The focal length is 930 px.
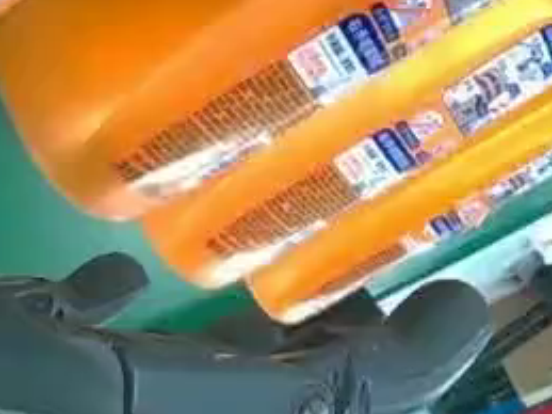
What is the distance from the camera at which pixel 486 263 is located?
0.925m

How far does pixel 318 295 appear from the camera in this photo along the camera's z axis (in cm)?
48.4

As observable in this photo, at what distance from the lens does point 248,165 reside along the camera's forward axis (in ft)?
1.127

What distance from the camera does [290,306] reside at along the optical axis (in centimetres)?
48.4

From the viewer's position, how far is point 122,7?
0.253m
